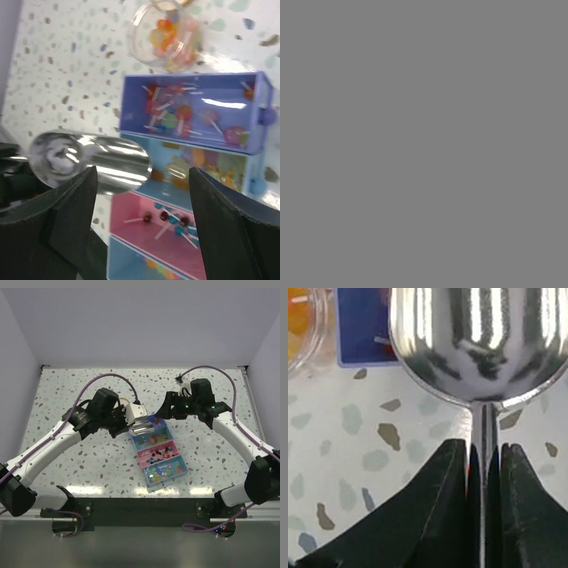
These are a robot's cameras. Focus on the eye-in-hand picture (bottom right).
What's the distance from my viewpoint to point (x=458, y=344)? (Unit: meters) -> 0.142
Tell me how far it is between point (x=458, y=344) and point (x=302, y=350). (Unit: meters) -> 0.207
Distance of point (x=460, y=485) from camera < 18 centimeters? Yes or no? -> yes
